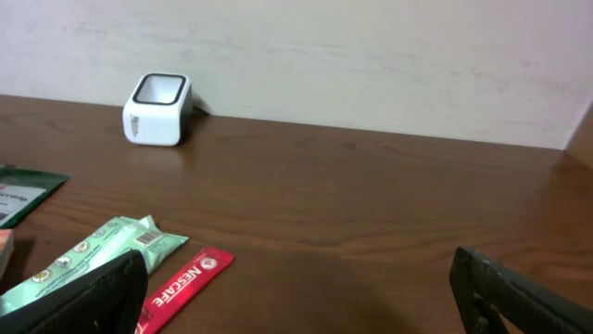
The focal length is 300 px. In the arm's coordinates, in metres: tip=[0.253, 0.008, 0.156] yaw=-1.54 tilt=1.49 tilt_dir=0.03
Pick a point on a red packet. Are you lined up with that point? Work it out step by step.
Red packet: at (163, 304)
Spot straight below the gripper: below the picture
Gap right in the picture ≈ -0.099 m
Gap up in the picture ≈ 0.092 m
Picture right, in the arm's axes = (cos(yaw), sin(yaw)) = (cos(-1.54), sin(-1.54)) = (0.031, -1.000)
Picture up, in the arm's axes = (-sin(yaw), cos(yaw)) = (1.000, 0.031)
Move = gap right × picture right + gap up × picture up = -0.099 × (0.031, -1.000) + 0.092 × (1.000, 0.031) = (0.089, 0.102) m
New position = tip + move = (0.253, 0.008) + (0.089, 0.102) = (0.342, 0.110) m
Length of the move = √(0.089² + 0.102²) = 0.135 m
Lined up (within 0.02 m)? 0.135 ≥ 0.02, so no
